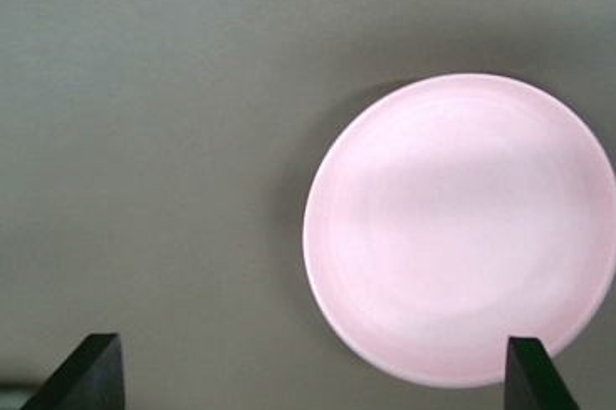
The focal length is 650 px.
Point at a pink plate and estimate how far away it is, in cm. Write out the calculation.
Location: (462, 215)
Edges: (463, 74), (463, 385)
Size in the image = 385 - 74 = 311 px
Real size ≈ 20.0 cm
Distance = focal length × real size / size in the image = 650 × 20.0 / 311 = 41.8 cm
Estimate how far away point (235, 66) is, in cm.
40.6
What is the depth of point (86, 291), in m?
0.421
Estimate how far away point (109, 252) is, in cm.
41.8
